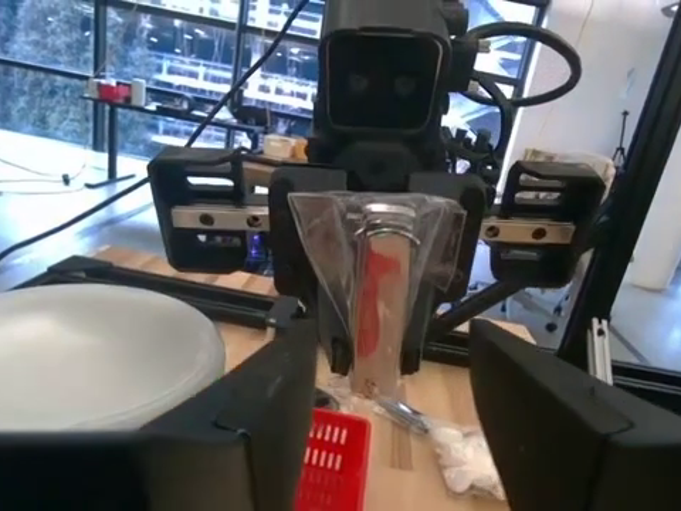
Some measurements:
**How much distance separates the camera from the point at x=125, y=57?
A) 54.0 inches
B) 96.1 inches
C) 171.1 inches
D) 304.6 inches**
C

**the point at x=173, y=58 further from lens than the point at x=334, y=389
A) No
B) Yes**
B

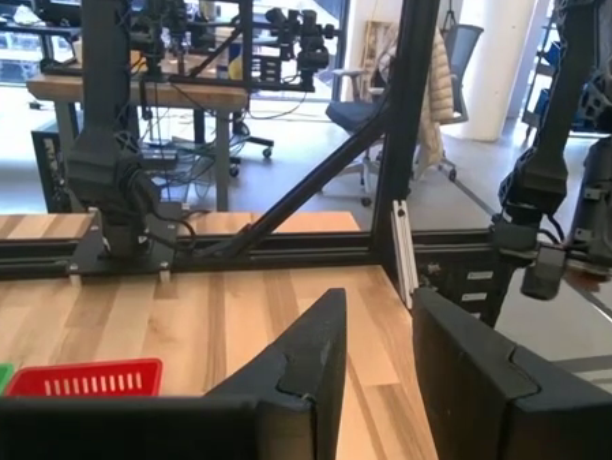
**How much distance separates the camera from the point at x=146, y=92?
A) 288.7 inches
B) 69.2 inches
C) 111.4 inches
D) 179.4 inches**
B

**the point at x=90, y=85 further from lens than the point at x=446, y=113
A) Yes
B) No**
B

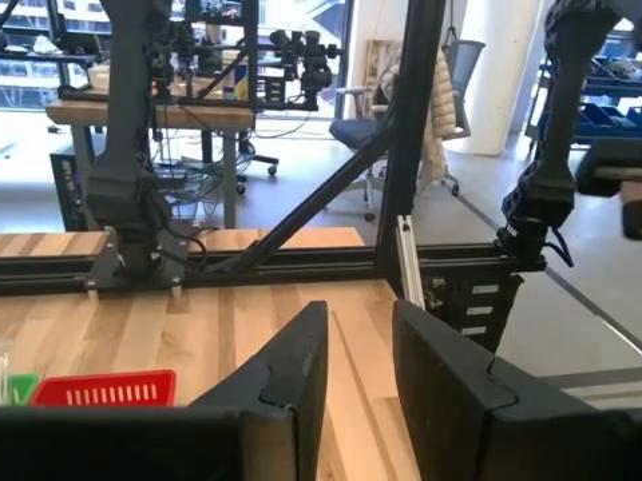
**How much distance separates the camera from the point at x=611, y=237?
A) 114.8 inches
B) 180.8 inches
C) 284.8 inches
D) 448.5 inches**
A

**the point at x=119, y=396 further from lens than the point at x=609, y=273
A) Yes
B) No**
B

